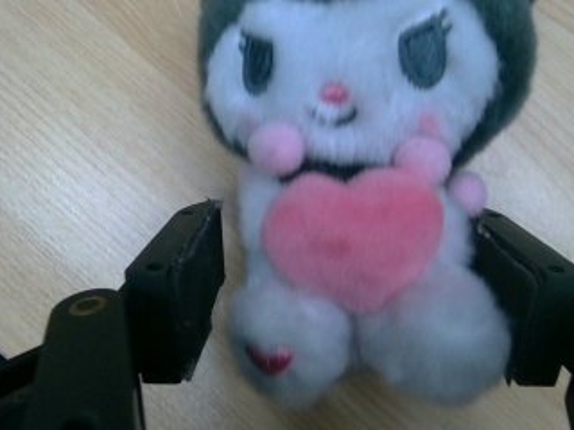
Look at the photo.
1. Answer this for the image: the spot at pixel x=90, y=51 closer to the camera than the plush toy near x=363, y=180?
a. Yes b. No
b. No
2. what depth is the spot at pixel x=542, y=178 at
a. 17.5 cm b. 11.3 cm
b. 11.3 cm
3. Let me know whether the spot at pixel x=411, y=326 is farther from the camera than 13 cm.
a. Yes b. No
b. No
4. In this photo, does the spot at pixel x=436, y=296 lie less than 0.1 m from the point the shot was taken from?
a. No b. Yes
b. Yes
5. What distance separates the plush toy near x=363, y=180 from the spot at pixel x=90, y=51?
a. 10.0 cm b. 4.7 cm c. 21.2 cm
a. 10.0 cm
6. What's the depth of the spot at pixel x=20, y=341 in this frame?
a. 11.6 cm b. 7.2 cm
a. 11.6 cm
